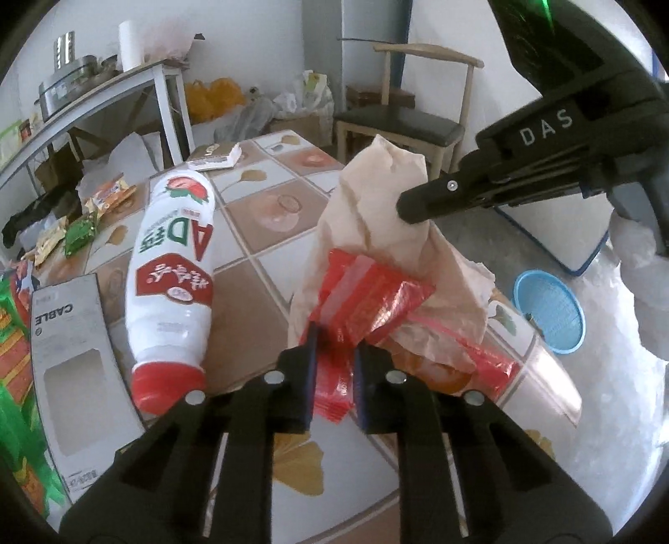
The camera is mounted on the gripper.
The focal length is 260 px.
Pick the farther one: the surface at column 359, row 303 or the surface at column 221, row 343. Answer in JSON. -> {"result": "surface at column 221, row 343"}
At which pixel can you see the tiled table, and how far away, in centimetres? Answer in JSON. -> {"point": [268, 201], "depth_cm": 26}
How far does the red cap lie from the point of view of this shot in centimetres? No need to be exact. Answer in JSON. -> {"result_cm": 9}
Which has more distance from the camera: the surface at column 381, row 447 or the wooden chair? Answer in JSON. -> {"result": "wooden chair"}
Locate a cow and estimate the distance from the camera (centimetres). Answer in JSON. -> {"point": null, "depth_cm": null}
What is the distance between the camera and the red plastic wrapper at column 368, row 293 in centimetres? No need to be exact. Answer in JSON. -> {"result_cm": 12}
